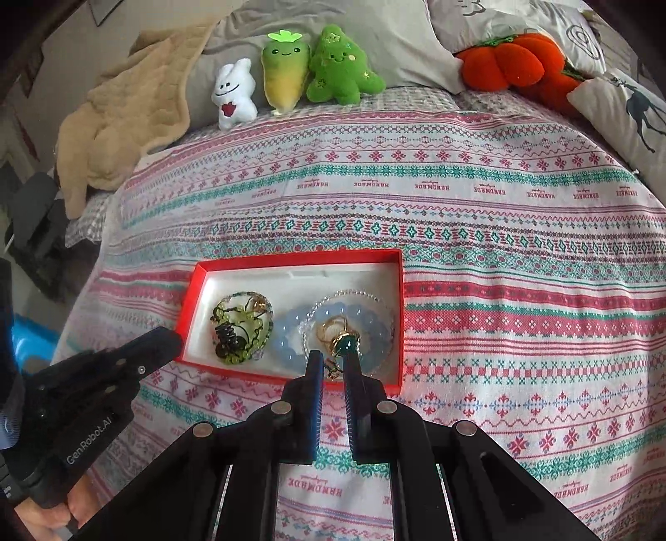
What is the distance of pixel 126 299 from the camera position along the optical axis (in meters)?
0.280

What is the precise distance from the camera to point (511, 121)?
236 millimetres

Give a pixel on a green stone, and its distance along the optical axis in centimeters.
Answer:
(345, 343), 15.9 centimeters

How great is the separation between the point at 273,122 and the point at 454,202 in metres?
0.333

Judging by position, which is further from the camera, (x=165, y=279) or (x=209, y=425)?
(x=165, y=279)

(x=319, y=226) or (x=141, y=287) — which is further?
(x=141, y=287)

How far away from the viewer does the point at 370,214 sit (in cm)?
25.7

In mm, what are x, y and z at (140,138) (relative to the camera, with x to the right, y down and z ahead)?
(-626, -500, 538)

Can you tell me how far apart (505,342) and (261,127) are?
0.462 m

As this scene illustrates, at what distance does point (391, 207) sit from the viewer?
0.855 feet

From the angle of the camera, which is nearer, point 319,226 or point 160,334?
point 160,334

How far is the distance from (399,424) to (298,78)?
615 millimetres

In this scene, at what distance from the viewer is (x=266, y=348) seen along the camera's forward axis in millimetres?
179

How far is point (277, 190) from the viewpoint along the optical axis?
0.307 m

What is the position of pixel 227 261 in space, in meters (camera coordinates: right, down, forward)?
(-0.092, -0.027, 0.205)

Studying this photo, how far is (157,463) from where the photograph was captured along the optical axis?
0.047 m

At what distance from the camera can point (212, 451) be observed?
0.191 ft

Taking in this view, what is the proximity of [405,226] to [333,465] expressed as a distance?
226 mm
